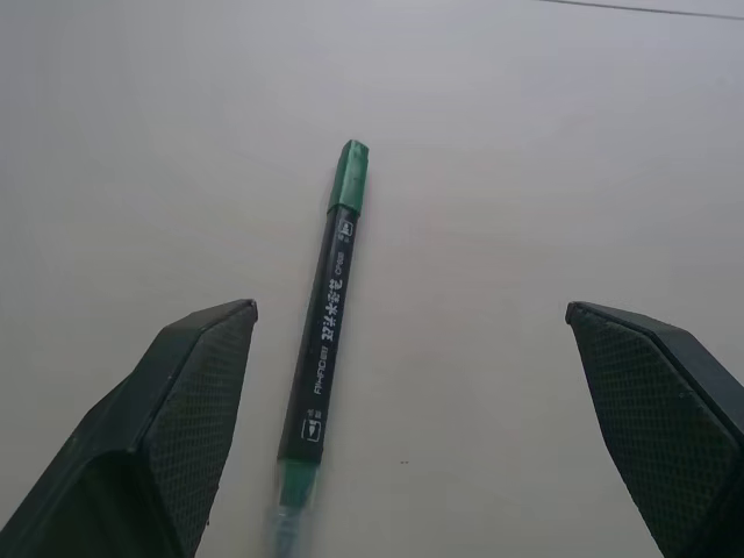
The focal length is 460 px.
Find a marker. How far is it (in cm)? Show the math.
Pixel: (328, 313)
Edges: (300, 346), (336, 352)
Apparent size = √((336 - 300)² + (352 - 346)²) = 36 px
Actual size ≈ 1.1 cm
Distance from the camera = focal length × actual size / apparent size = 460 × 1.1 / 36 = 14.1 cm
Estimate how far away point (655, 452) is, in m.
0.070
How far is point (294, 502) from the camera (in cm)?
12.1
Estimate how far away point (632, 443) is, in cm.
7.6
